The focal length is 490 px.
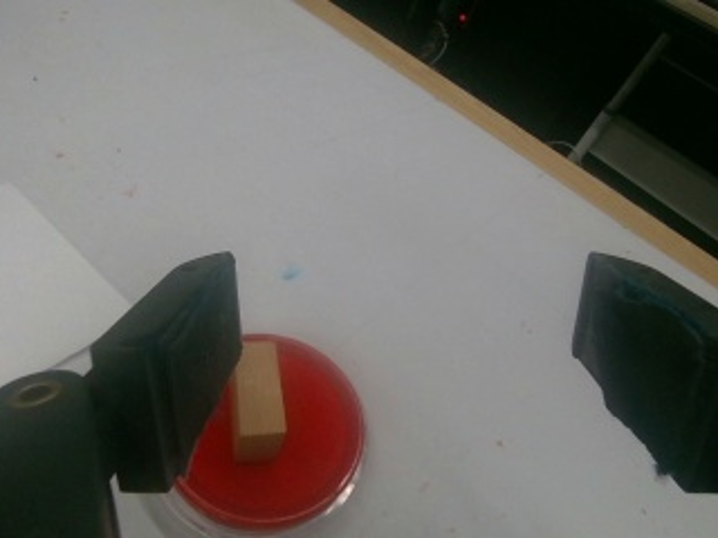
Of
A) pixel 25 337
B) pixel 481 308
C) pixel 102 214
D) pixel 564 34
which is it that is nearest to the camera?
pixel 25 337

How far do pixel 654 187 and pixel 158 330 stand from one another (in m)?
1.720

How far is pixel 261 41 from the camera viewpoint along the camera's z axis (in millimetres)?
422

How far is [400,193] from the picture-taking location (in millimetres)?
329

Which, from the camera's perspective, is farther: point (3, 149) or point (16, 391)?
point (3, 149)

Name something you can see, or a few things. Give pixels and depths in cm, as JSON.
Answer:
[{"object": "red ink pad dish", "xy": [315, 447], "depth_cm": 18.0}, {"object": "small wooden stamp block", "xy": [259, 402], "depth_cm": 16.1}]

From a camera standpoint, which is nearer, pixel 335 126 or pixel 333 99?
pixel 335 126

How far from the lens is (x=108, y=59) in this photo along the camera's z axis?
0.335 metres

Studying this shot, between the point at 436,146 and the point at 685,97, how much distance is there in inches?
52.03

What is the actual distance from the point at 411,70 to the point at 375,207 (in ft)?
0.882

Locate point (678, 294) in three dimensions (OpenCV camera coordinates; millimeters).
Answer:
(52, 4, 78)

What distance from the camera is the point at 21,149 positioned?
25.5 centimetres

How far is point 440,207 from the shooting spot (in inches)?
13.12

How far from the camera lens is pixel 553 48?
152.4 cm

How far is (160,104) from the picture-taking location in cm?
31.7

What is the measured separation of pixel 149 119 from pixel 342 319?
179 mm

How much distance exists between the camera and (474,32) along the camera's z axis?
168.4 cm

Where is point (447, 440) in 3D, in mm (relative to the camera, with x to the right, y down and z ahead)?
(40, 76, 215)
